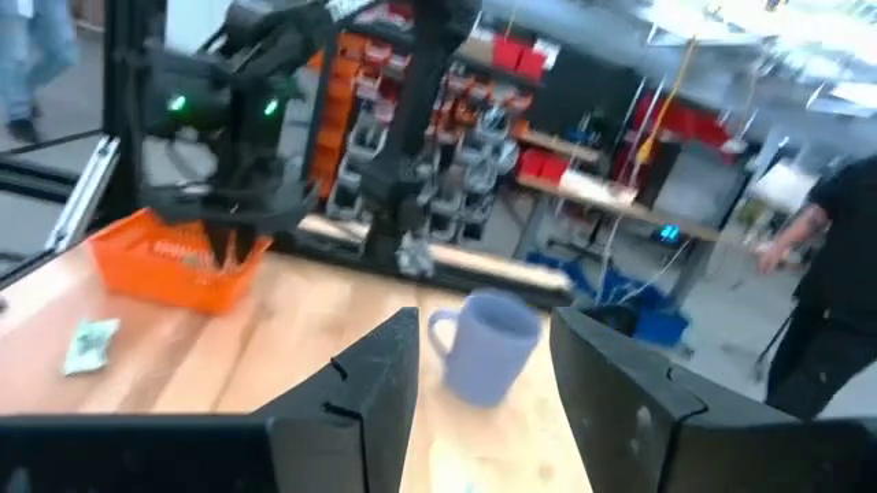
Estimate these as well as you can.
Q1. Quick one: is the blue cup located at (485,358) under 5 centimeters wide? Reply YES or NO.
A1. NO

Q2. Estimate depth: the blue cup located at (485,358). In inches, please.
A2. Around 17.6 inches

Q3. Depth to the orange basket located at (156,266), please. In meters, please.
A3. Around 0.433 meters

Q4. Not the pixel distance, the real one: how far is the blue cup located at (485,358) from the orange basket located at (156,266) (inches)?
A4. Around 13.3 inches

